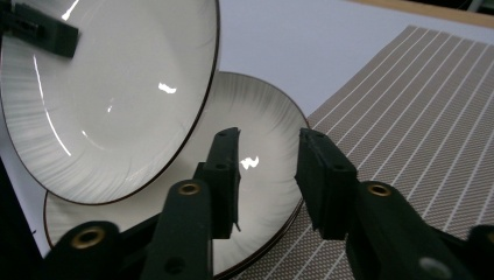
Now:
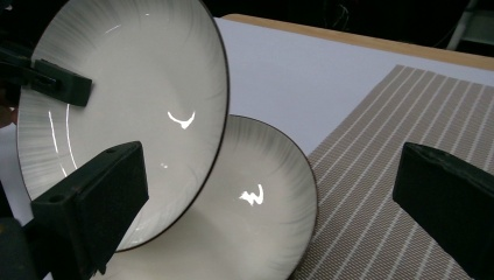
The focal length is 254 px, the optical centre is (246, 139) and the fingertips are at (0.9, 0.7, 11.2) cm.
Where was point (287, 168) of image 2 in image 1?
[283, 128]
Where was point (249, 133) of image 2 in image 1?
[246, 91]
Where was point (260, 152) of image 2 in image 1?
[257, 111]
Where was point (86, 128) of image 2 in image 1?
[74, 82]
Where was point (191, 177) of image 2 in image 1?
[179, 130]
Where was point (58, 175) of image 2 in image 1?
[45, 130]
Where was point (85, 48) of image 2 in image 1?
out of view
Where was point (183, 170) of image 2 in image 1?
[172, 124]
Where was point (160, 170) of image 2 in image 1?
[149, 125]
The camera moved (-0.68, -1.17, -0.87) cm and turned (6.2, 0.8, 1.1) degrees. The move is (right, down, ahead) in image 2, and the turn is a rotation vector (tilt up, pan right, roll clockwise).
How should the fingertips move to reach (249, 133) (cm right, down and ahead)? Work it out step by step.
Match in image 1: (246, 91)
Lens distortion: small
With the camera's turn undone = (246, 91) rotated by (-6.2, -0.8, -1.1) degrees = (242, 119)
Parallax in y = 119 - 133 = -14 px
Pixels from centre = 119 - 139 = -20 px
Depth = (focal length × move down - pixels from centre × move ahead) / parallax = (254 × (-1.17) - (-20) × (-0.87)) / (-14) = (-297.18 - 17.4) / (-14) = -314.58 / (-14) = 22.5 cm
Right of the camera = (x - centre x) × depth / focal length = (249 - 246) × 22.5 / 254 = 0.3 cm
Down from the camera = (y - centre y) × depth / focal length = (133 - 139) × 22.5 / 254 = -0.5 cm
Offset = (right, down, depth) - fingertips = (0.3, -0.5, 22.5) - (0.9, 0.7, 11.2) = (-0.6, -1.2, 11.3) cm
Between the fingers? no
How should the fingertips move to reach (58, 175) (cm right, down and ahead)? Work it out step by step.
Match in image 1: (45, 130)
Lens distortion: small
With the camera's turn undone = (45, 130) rotated by (-6.2, -0.8, -1.1) degrees = (39, 162)
Parallax in x = 39 - 58 = -19 px
Pixels from centre = 39 - 246 = -207 px
Depth = (focal length × move right - pixels from centre × move ahead) / parallax = (254 × (-0.68) - (-207) × (-0.87)) / (-19) = (-172.72 - 180.09) / (-19) = -352.81 / (-19) = 18.6 cm
Right of the camera = (x - centre x) × depth / focal length = (58 - 246) × 18.6 / 254 = -13.8 cm
Down from the camera = (y - centre y) × depth / focal length = (175 - 139) × 18.6 / 254 = 2.6 cm
Offset = (right, down, depth) - fingertips = (-13.8, 2.6, 18.6) - (0.9, 0.7, 11.2) = (-14.7, 1.9, 7.4) cm
Between the fingers? no
